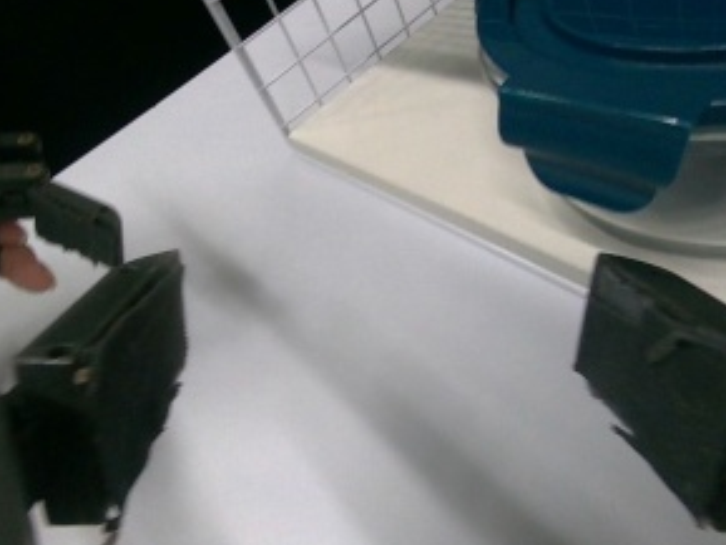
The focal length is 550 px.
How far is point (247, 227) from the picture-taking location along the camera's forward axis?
296 mm

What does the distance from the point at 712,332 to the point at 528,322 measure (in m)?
0.125

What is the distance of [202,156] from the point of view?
0.370 m

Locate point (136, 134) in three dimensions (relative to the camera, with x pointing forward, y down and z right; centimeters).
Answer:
(44.0, -11.5, -18.8)

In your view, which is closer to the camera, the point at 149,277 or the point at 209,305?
the point at 149,277

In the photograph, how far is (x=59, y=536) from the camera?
0.671 ft

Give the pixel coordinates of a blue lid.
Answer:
[661, 53]

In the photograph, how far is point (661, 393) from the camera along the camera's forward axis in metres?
0.080

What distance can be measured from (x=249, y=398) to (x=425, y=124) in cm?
15.7

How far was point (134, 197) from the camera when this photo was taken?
36.7 centimetres

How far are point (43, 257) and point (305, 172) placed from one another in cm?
19.4

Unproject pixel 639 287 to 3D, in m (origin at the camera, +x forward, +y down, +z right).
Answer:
(0.085, 0.002, 0.041)

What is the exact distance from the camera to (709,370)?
7.2 cm

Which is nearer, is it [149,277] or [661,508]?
[149,277]

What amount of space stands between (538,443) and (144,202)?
0.292m

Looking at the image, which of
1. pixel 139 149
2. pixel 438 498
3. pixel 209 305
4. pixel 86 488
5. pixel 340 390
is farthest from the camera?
pixel 139 149

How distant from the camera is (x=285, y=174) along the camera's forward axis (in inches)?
12.48

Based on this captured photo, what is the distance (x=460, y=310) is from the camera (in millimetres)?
211
